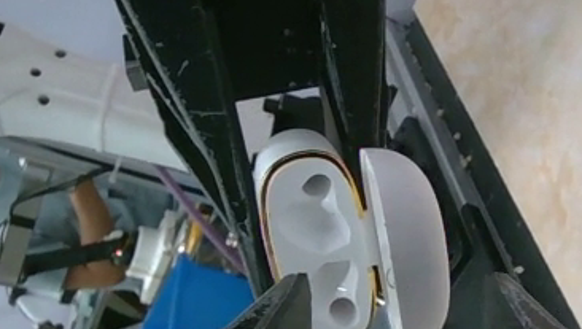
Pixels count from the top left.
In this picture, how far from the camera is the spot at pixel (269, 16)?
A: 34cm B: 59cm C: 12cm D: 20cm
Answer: D
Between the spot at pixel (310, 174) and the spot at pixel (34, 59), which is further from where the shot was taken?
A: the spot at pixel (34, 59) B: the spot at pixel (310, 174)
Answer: A
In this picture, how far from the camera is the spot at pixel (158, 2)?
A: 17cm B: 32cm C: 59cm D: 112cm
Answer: A
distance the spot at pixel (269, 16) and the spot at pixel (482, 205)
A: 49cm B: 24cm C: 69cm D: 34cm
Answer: D
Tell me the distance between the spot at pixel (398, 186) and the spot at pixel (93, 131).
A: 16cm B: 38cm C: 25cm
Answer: B
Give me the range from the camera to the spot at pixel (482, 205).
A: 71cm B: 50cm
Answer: B
